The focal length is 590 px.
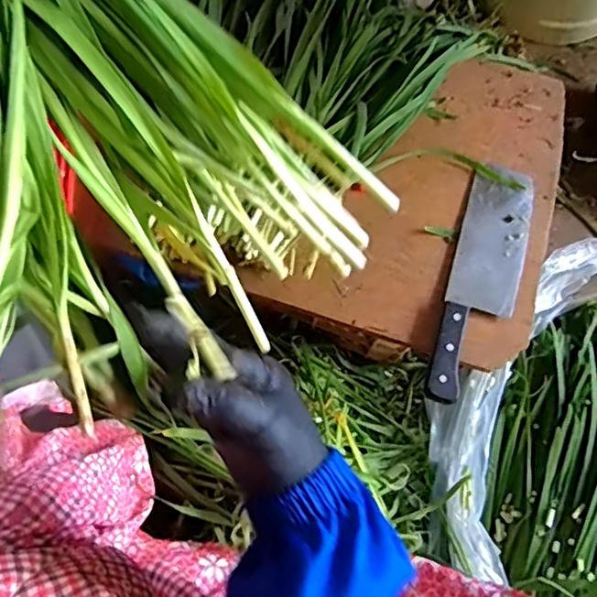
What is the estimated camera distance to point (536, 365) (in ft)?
2.274

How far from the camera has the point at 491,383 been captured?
66.0cm

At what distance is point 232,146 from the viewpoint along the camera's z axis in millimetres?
326

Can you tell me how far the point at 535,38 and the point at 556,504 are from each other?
810mm

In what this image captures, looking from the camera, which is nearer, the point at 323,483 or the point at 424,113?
the point at 323,483

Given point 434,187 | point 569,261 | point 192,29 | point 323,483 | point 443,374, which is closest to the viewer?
point 192,29

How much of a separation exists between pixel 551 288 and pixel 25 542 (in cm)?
60.0

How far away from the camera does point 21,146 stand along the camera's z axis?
27.6 centimetres

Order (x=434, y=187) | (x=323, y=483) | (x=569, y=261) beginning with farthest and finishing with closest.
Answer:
(x=569, y=261), (x=434, y=187), (x=323, y=483)

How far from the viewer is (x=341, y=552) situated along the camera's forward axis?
1.061ft

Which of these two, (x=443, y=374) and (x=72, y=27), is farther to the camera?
(x=443, y=374)

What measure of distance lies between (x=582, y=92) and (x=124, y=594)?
1022mm

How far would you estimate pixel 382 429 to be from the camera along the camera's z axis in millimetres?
693

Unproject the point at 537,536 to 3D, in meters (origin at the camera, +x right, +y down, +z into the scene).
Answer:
(0.262, 0.260, 0.640)

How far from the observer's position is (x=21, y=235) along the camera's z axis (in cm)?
28.0

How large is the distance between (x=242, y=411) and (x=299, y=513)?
2.82 inches

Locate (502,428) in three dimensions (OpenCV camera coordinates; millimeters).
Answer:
(237, 152, 681)

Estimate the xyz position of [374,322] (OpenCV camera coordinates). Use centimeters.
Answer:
(7.4, 2.4, 57.3)

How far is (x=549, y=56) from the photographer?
1056mm

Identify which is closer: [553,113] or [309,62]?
[309,62]

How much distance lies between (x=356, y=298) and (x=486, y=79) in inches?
12.37

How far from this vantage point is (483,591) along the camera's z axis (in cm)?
44.7

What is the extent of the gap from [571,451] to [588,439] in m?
0.024
